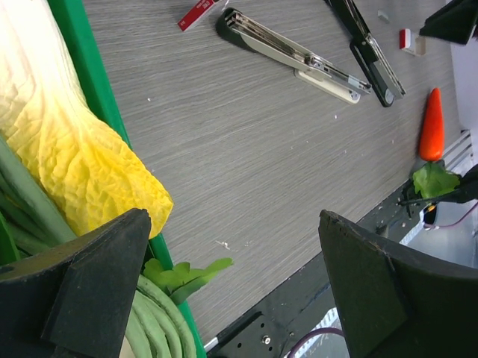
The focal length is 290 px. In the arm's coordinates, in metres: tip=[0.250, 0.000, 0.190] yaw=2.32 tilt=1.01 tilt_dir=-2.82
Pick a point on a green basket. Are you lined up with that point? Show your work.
Green basket: pixel (93, 83)
Spot straight below the gripper: (174, 206)
Offset right in the image ~ -0.049 m
Offset up in the image ~ 0.091 m
Image right, in the arm's axes = (cos(yaw), sin(yaw)) = (cos(2.32), sin(2.32)) = (-0.681, 0.732)
Image up, in the arm's axes = (-sin(yaw), cos(yaw)) = (-0.732, -0.681)
Move = offset right * image right + offset up * image up = -0.049 * (-0.681, 0.732) + 0.091 * (-0.732, -0.681) = (-0.033, -0.098) m
Target = tip + move = (0.250, 0.000) + (-0.033, -0.098) = (0.217, -0.098) m
Length of the move = sqrt((-0.033)**2 + (-0.098)**2) = 0.103 m
Lined up (within 0.02 m)? 0.103 >= 0.02, so no
